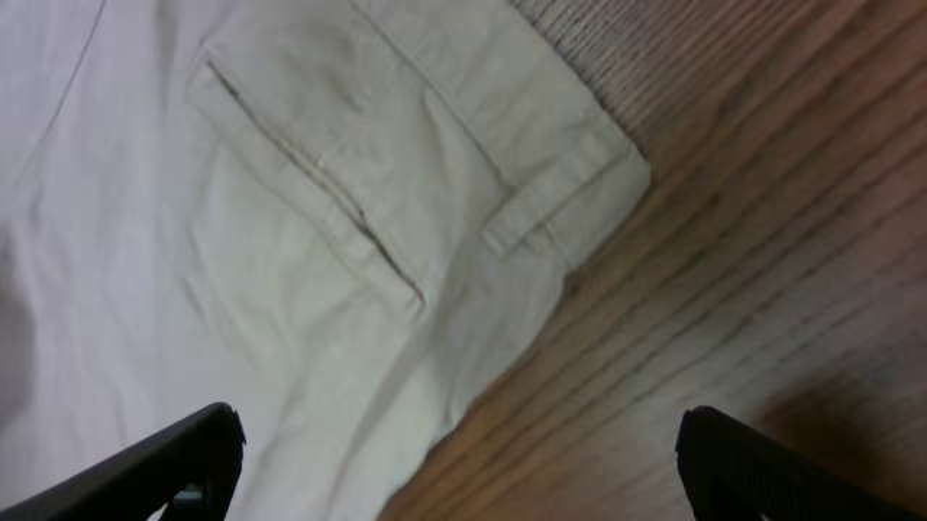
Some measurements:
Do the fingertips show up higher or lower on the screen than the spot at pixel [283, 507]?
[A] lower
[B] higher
[B] higher
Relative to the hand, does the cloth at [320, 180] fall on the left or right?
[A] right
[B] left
[B] left
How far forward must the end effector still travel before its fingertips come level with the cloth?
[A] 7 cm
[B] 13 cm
[B] 13 cm
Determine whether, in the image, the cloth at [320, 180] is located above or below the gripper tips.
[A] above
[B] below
[A] above
